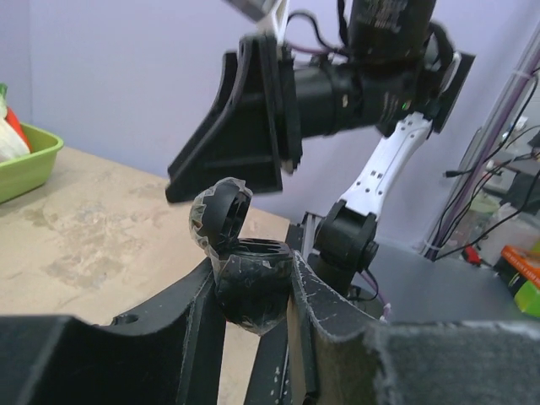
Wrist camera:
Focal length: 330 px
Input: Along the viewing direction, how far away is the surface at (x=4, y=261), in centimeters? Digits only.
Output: 41.5
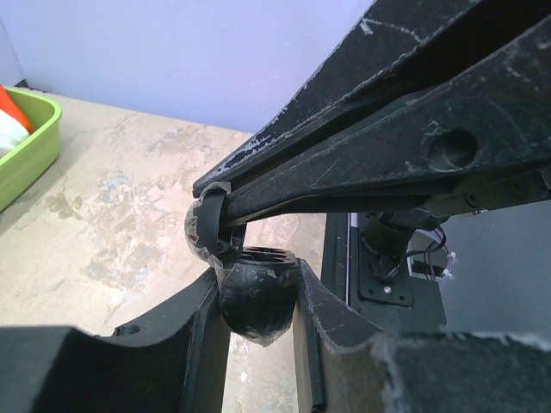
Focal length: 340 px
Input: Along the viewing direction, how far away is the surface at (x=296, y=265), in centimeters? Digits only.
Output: 12.0
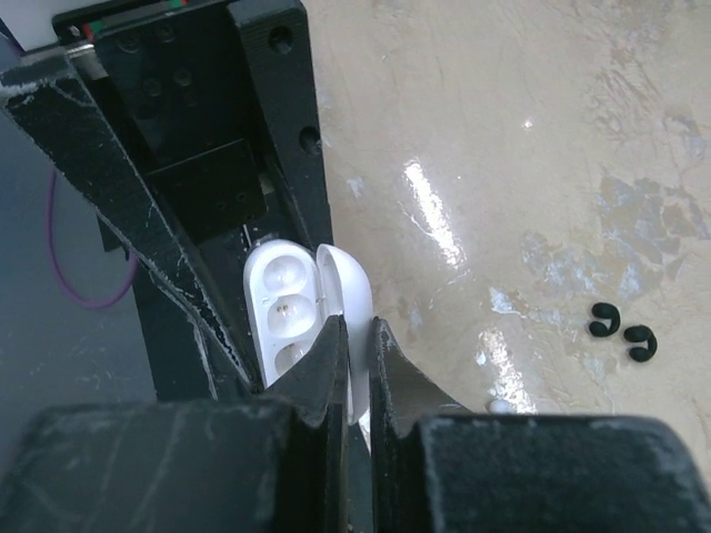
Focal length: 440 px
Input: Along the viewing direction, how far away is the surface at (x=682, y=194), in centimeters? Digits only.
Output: 35.0
